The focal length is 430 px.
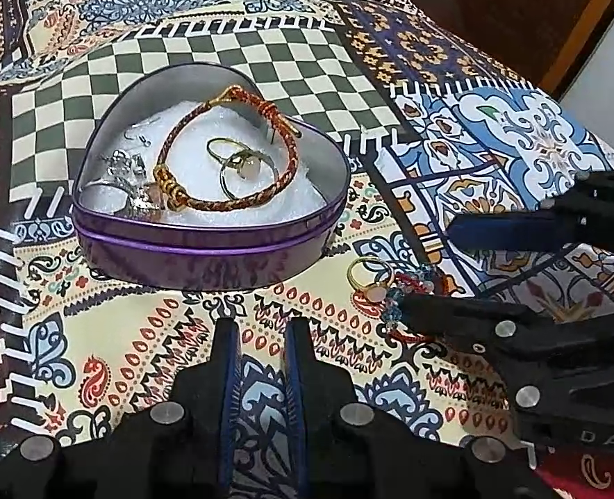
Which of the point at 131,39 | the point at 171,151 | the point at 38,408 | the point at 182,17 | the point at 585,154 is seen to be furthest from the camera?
the point at 585,154

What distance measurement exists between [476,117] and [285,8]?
0.486ft

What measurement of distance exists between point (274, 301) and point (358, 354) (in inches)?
1.41

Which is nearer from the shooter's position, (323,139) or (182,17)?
(323,139)

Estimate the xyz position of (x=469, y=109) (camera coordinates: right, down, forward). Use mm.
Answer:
(109, -90, 258)

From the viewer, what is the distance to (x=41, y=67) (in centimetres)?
22.3

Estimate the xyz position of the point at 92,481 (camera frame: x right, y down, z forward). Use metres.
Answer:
(-0.038, 0.043, 0.062)

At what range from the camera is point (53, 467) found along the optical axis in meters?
0.059

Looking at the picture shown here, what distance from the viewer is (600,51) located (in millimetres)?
881

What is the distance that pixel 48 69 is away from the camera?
8.42 inches

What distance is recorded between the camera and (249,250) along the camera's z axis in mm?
137

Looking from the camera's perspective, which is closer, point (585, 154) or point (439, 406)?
point (439, 406)

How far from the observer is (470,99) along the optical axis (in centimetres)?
26.4

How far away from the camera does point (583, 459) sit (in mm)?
120

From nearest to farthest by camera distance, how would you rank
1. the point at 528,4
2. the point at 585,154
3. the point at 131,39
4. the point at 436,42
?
the point at 131,39, the point at 585,154, the point at 436,42, the point at 528,4

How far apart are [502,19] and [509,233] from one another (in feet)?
6.403

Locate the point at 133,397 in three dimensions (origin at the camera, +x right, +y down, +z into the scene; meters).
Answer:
(-0.054, 0.048, 0.122)

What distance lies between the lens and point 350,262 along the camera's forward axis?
0.573 ft

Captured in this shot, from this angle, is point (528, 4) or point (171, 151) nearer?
point (171, 151)

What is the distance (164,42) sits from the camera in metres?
0.212

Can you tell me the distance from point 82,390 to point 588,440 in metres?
0.158

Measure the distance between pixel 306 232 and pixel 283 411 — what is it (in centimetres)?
5.9

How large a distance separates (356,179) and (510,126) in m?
0.138
